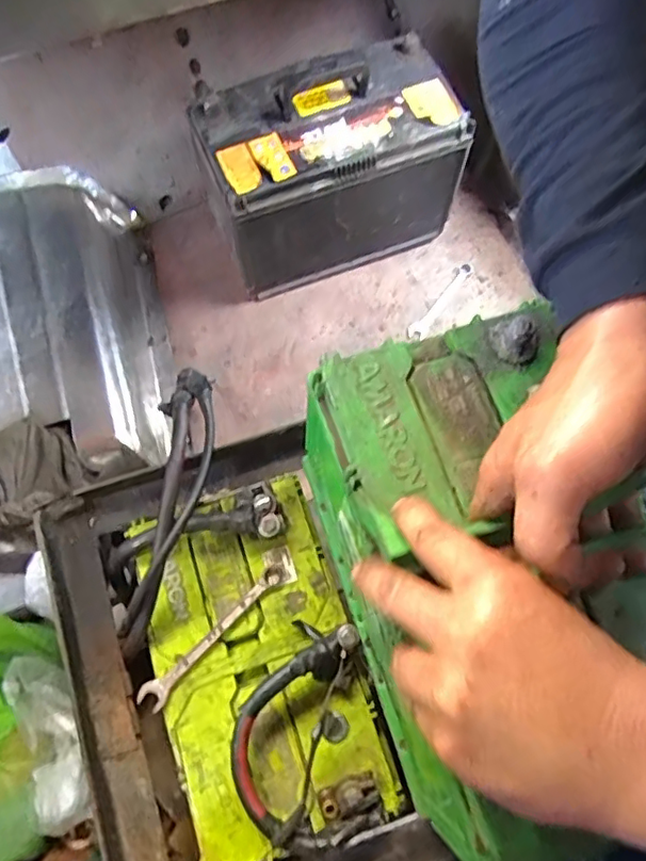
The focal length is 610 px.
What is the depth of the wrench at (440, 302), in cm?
88.7
